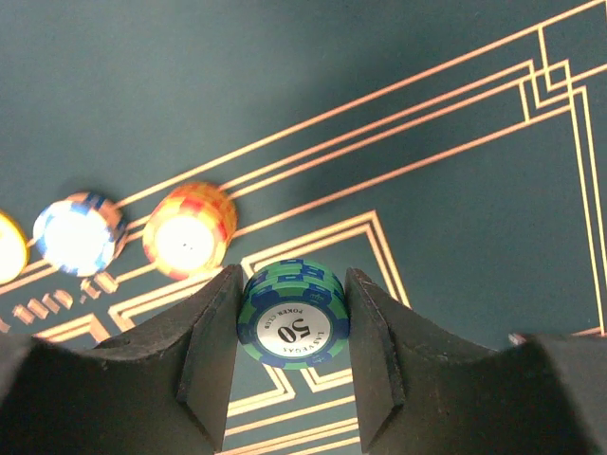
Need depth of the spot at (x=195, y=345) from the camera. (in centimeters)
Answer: 7.9 cm
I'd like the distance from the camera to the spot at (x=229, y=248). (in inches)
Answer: 8.1 in
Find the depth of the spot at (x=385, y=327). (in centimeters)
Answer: 8.5 cm
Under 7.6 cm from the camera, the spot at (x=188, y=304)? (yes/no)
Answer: no
